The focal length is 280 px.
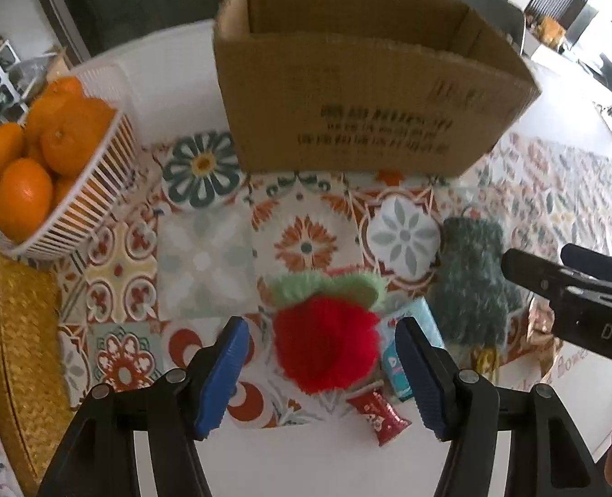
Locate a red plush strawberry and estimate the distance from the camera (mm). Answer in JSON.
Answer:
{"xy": [325, 346], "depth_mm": 164}

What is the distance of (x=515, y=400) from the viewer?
60mm

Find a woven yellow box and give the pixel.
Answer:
(16, 351)

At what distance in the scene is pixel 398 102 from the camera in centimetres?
16.3

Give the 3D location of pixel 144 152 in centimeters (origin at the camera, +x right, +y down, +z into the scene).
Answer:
(-18.3, -10.8, 26.4)

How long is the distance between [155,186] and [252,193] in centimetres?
10.6

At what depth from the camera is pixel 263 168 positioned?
248 mm

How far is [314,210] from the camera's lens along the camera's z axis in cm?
25.1

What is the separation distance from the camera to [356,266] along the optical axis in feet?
0.78

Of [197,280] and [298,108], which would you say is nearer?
[298,108]

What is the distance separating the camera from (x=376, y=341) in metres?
0.18

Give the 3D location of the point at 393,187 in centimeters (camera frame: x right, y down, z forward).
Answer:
(8.6, -6.0, 26.1)

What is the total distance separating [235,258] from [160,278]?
0.241 ft

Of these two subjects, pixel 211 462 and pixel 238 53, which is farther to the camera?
pixel 211 462

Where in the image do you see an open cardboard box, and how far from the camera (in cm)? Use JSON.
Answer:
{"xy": [362, 92], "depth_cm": 15.6}

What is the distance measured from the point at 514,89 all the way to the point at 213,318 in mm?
293

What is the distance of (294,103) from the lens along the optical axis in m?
0.17

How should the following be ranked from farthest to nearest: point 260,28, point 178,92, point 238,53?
point 178,92
point 260,28
point 238,53

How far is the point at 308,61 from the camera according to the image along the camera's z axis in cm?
13.3

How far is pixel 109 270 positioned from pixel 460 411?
0.29 meters

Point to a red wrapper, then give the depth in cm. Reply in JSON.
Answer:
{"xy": [378, 414], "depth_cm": 18.6}
